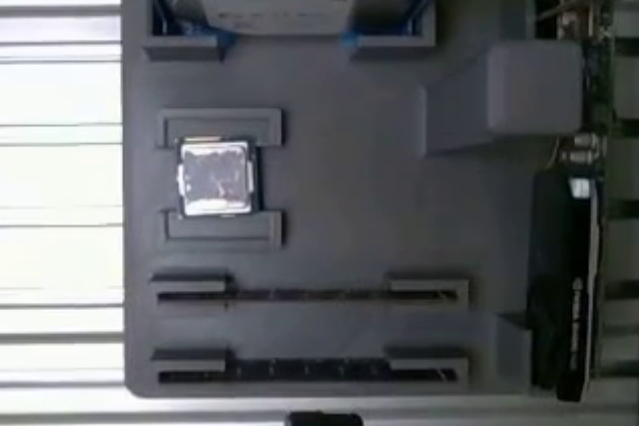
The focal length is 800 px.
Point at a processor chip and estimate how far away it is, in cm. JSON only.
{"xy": [216, 167], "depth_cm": 36.4}
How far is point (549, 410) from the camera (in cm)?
38.9
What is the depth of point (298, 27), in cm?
34.5
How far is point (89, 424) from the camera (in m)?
0.388
